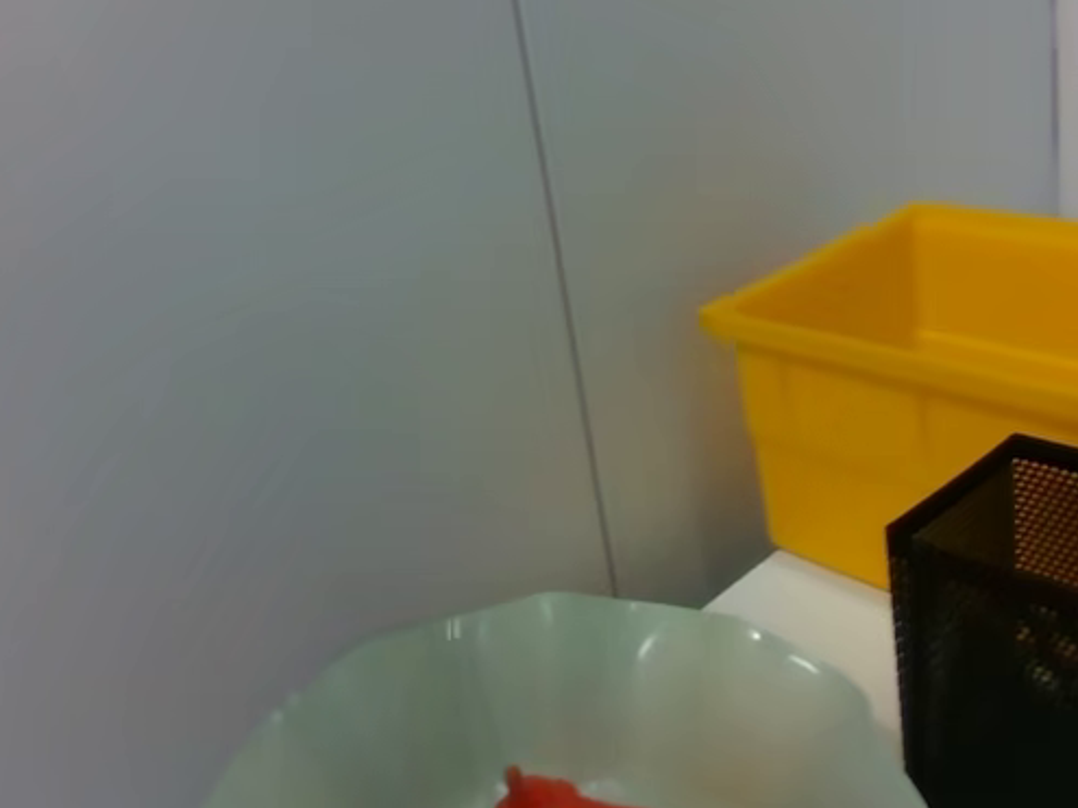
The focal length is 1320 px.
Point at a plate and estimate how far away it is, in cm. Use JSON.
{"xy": [408, 735], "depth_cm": 46.2}
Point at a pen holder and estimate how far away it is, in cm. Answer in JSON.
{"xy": [1029, 645], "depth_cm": 36.4}
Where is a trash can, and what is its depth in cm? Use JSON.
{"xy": [931, 364], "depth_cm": 46.0}
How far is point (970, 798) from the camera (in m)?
0.403
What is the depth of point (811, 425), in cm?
52.5
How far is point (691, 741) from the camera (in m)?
0.451
